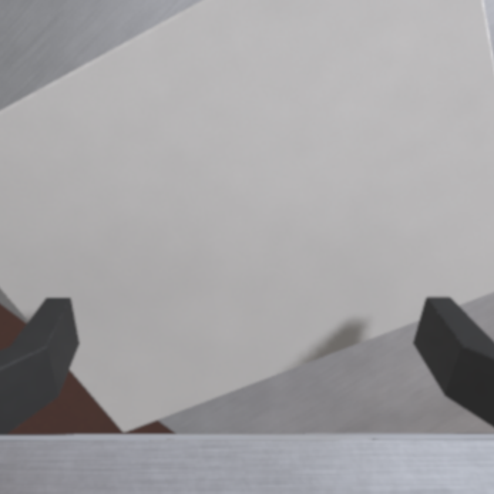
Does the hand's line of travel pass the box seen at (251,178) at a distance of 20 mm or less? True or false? False.
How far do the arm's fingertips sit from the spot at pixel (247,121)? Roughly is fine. Approximately 2 in.
